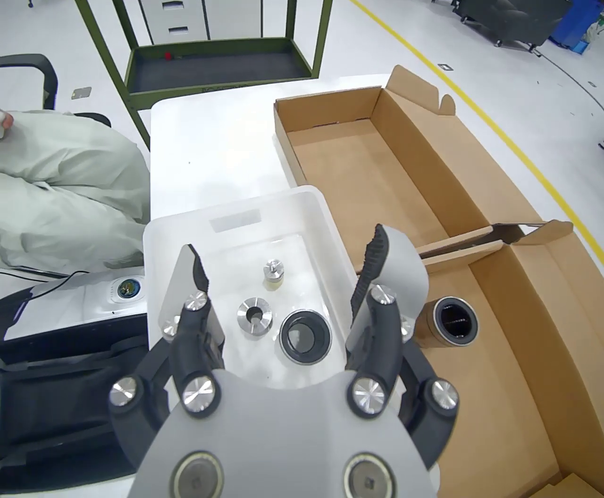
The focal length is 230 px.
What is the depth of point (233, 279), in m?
0.313
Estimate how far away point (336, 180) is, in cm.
39.3
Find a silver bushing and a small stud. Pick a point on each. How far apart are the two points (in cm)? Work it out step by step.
Silver bushing: pixel (254, 317), depth ~ 25.4 cm
Small stud: pixel (273, 273), depth ~ 27.1 cm
Gap in the image plane ~ 5.2 cm
Depth gap = 27.1 - 25.4 = 1.7 cm
Distance = sqrt(gap in the image plane**2 + depth gap**2) = sqrt(5.2**2 + 1.7**2) = 5.5 cm
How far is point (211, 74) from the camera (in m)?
0.843
